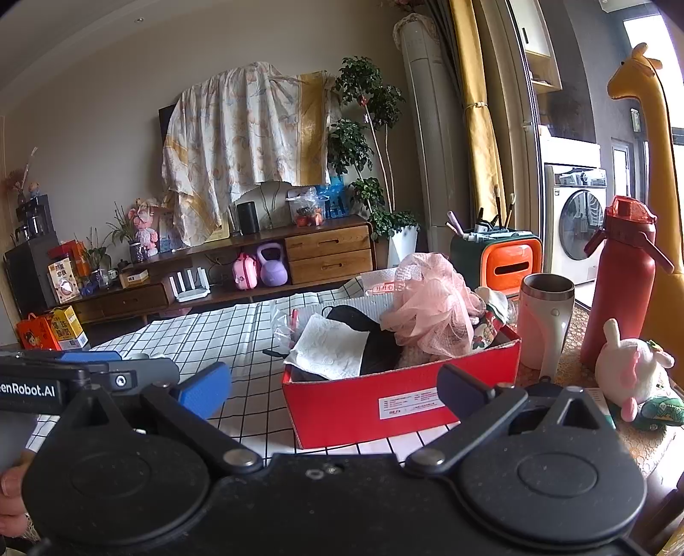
**Could you estimate how far the steel tumbler near column 545, row 325 is from the camera?**
about 0.3 meters

**which of the white paper towel near column 334, row 351 and the flowered sheet near column 244, row 133 does the camera see from farther away**
the flowered sheet

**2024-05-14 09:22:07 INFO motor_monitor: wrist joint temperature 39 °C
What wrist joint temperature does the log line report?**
The log reports a wrist joint temperature of 39 °C.

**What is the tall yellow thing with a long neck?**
A giraffe figure

**Distance between the steel tumbler near column 545, row 325 and the spot at pixel column 482, row 102 please**
about 1.6 meters

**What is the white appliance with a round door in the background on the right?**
A front-loading washing machine

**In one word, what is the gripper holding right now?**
Nothing

